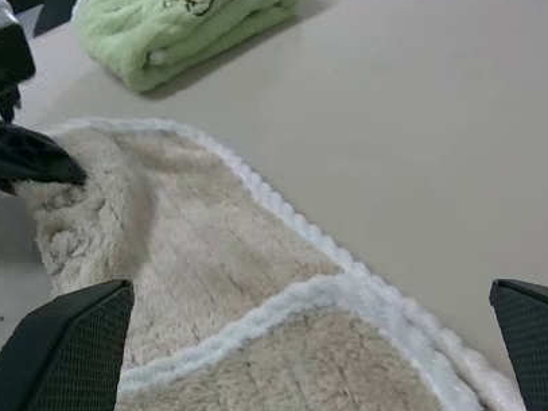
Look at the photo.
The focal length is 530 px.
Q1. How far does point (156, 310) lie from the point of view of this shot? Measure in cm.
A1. 19.2cm

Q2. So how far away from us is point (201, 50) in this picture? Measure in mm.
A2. 400mm

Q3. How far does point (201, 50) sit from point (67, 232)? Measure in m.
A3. 0.206m

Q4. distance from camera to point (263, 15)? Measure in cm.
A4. 42.2cm

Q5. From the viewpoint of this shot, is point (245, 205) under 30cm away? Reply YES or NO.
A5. YES

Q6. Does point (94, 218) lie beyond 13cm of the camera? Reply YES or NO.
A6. YES

